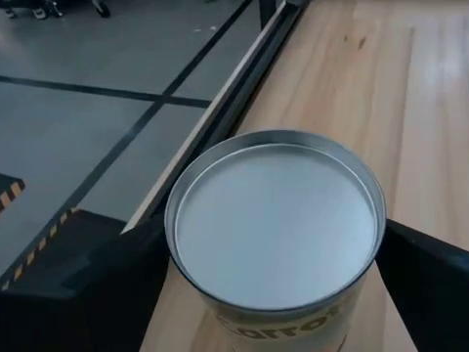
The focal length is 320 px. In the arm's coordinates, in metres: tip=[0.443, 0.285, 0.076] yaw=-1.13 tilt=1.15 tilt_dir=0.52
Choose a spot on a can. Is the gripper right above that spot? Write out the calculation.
Can: at (276, 230)
Going straight down, the gripper lands at: (279, 234)
Error right in the image ≈ 0.000 m
Error up in the image ≈ -0.012 m
Image right, in the arm's axes = (cos(yaw), sin(yaw)) = (cos(-1.13), sin(-1.13)) = (0.427, -0.904)
Image up, in the arm's axes = (-sin(yaw), cos(yaw)) = (0.904, 0.427)
Move = error right × image right + error up × image up = 0.000 × (0.427, -0.904) + (-0.012) × (0.904, 0.427) = (-0.011, -0.005) m
New position = tip + move = (0.443, 0.285) + (-0.011, -0.005) = (0.432, 0.280) m
Length of the move = √((-0.011)² + (-0.005)²) = 0.012 m
Lined up (within 0.02 m)? 0.012 < 0.02, so yes
